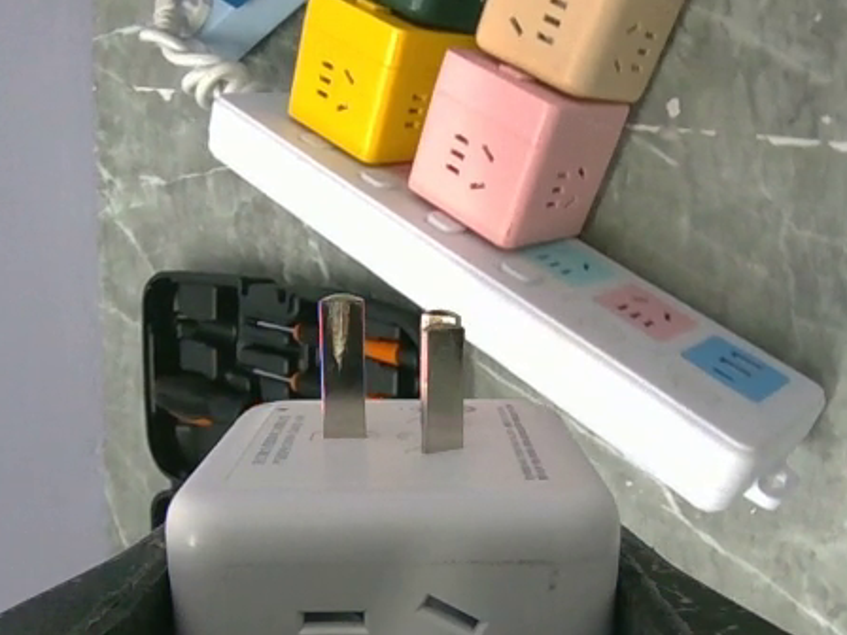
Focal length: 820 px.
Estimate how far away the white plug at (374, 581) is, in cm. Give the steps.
Real span ≈ 5.5 cm
Edge pixels: (171, 581), (615, 581)
Apparent span = 615 − 171 = 444 px
Depth = focal length × real span ÷ apparent span = 820 × 5.5 ÷ 444 = 10.2 cm
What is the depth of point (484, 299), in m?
0.314
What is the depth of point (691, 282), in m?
0.345
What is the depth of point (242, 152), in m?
0.387
